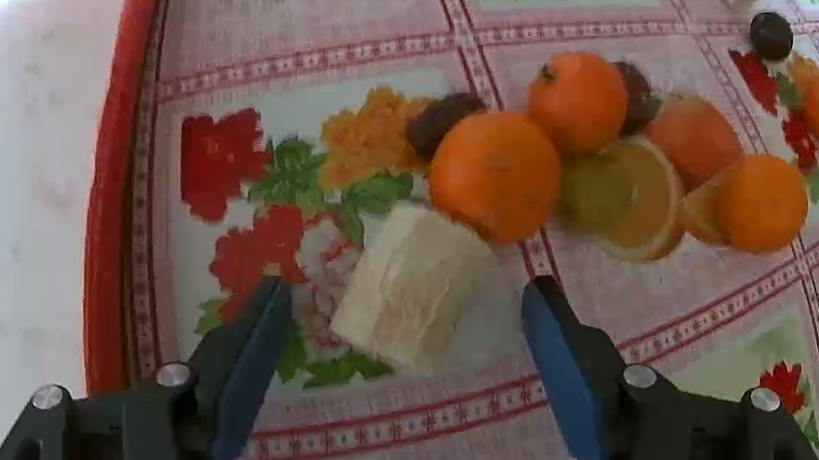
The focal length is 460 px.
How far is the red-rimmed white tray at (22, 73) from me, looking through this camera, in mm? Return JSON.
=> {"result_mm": 148}
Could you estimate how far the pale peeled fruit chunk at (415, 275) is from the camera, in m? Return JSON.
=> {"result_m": 0.105}
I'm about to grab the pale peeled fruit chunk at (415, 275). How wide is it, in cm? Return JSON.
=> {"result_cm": 2.8}
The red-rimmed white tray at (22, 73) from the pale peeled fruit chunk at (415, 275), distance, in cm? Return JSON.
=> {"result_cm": 19.1}
